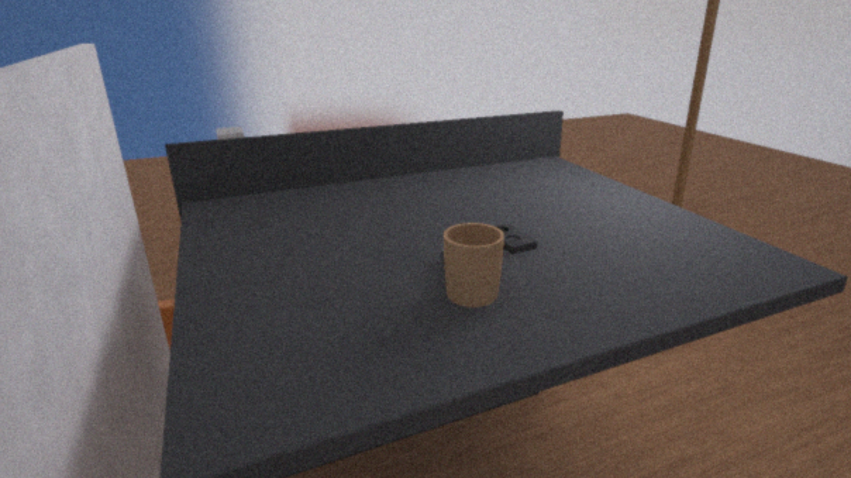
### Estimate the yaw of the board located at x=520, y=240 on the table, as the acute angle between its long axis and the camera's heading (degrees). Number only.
25

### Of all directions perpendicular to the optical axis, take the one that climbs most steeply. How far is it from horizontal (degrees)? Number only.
66

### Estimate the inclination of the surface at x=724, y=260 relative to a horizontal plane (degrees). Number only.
0

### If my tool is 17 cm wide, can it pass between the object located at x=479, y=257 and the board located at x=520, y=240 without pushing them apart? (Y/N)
N.

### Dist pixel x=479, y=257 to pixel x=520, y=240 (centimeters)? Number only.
22

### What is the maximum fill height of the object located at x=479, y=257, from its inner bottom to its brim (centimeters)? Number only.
9

